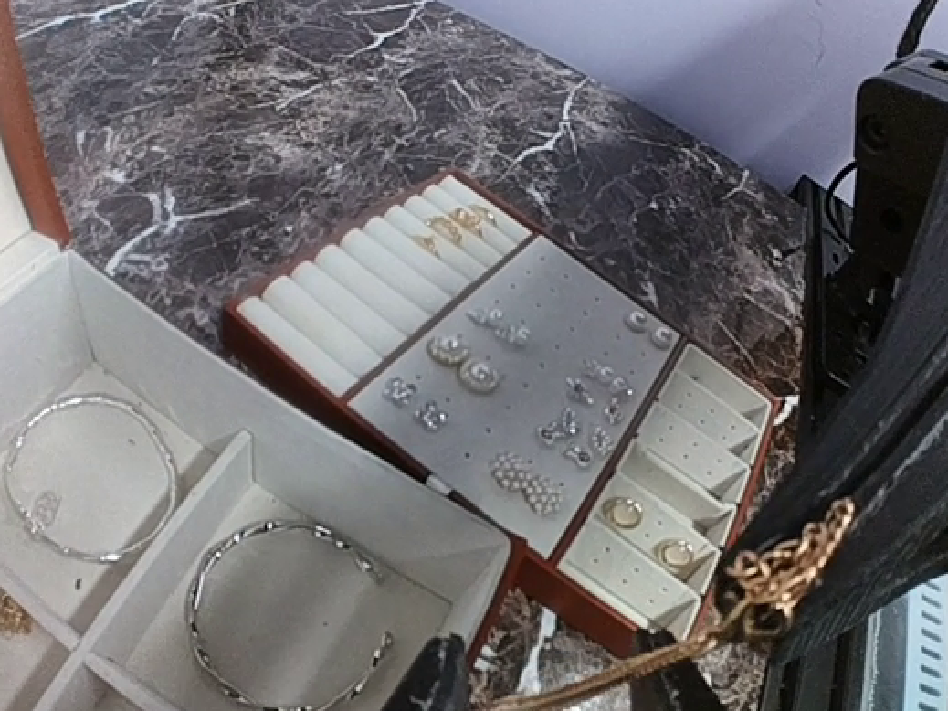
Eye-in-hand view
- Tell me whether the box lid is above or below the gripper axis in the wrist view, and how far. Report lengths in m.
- up 0.063 m
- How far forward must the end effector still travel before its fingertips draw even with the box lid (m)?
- approximately 0.090 m
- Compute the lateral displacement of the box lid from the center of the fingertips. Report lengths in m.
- left 0.171 m
